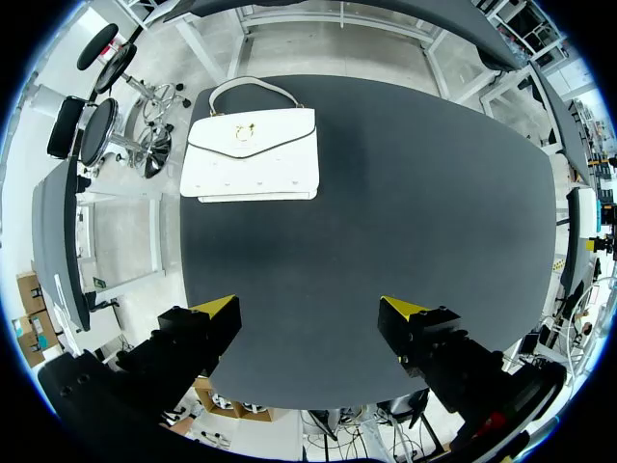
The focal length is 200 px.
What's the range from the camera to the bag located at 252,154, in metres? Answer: 0.25
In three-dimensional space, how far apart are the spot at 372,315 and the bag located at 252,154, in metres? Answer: 0.32
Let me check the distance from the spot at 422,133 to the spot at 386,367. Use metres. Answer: 0.47
